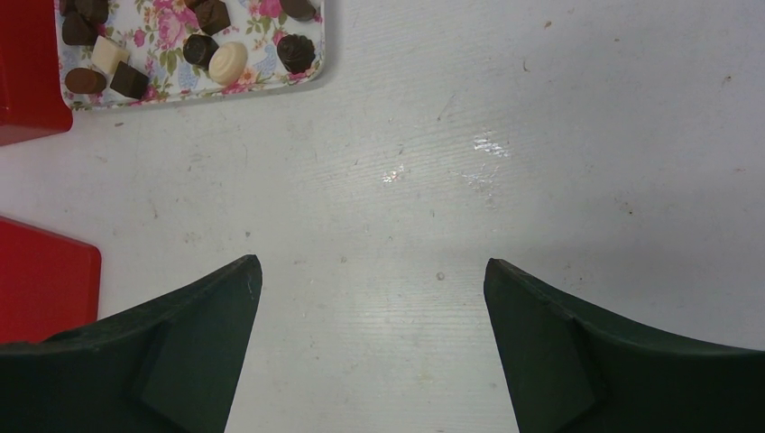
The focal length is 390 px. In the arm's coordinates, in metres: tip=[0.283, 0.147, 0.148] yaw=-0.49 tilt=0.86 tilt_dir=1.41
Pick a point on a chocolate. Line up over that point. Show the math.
Chocolate: at (296, 50)
Where the gripper would land: (443, 226)
Error right in the image: about -0.113 m
Error up in the image: about 0.133 m
Image right, in the arm's axes = (cos(yaw), sin(yaw)) = (cos(-0.49), sin(-0.49)) = (0.882, -0.471)
Image up, in the arm's axes = (-sin(yaw), cos(yaw)) = (0.471, 0.882)
Move = error right * image right + error up * image up = -0.113 * (0.882, -0.471) + 0.133 * (0.471, 0.882) = (-0.037, 0.171) m
Goal = tip + move = (0.283, 0.147) + (-0.037, 0.171) = (0.246, 0.318) m
Distance to move = sqrt((-0.037)^2 + 0.171^2) = 0.175 m
Lined up before the move (within 0.02 m)? 0.175 >= 0.02, so no
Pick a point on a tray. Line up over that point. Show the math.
Tray: at (150, 26)
Where the gripper would land: (443, 226)
Error right in the image: about -0.274 m
Error up in the image: about 0.177 m
Image right, in the arm's axes = (cos(yaw), sin(yaw)) = (cos(-0.49), sin(-0.49)) = (0.882, -0.471)
Image up, in the arm's axes = (-sin(yaw), cos(yaw)) = (0.471, 0.882)
Move = error right * image right + error up * image up = -0.274 * (0.882, -0.471) + 0.177 * (0.471, 0.882) = (-0.158, 0.285) m
Goal = tip + move = (0.283, 0.147) + (-0.158, 0.285) = (0.125, 0.432) m
Distance to move = sqrt((-0.158)^2 + 0.285^2) = 0.326 m
Lined up before the move (within 0.02 m)? 0.326 >= 0.02, so no
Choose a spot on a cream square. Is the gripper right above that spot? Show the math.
Cream square: at (110, 53)
Where the gripper would land: (443, 226)
Error right in the image: about -0.307 m
Error up in the image: about 0.151 m
Image right, in the arm's axes = (cos(yaw), sin(yaw)) = (cos(-0.49), sin(-0.49)) = (0.882, -0.471)
Image up, in the arm's axes = (-sin(yaw), cos(yaw)) = (0.471, 0.882)
Move = error right * image right + error up * image up = -0.307 * (0.882, -0.471) + 0.151 * (0.471, 0.882) = (-0.200, 0.278) m
Goal = tip + move = (0.283, 0.147) + (-0.200, 0.278) = (0.083, 0.425) m
Distance to move = sqrt((-0.200)^2 + 0.278^2) = 0.342 m
Lined up (within 0.02 m)? 0.342 >= 0.02, so no
